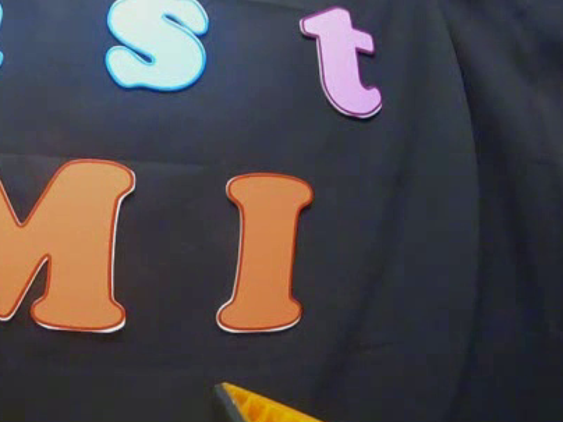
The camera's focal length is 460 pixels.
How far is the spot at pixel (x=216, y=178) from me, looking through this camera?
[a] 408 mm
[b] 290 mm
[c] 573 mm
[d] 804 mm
d
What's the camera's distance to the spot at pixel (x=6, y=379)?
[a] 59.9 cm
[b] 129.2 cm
a
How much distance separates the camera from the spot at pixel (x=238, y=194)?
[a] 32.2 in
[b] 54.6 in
a
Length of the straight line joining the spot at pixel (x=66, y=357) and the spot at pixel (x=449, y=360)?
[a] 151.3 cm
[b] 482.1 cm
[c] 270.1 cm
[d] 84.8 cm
d
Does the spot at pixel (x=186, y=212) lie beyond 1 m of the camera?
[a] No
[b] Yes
a
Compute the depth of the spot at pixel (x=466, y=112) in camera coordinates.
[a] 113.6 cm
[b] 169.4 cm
a
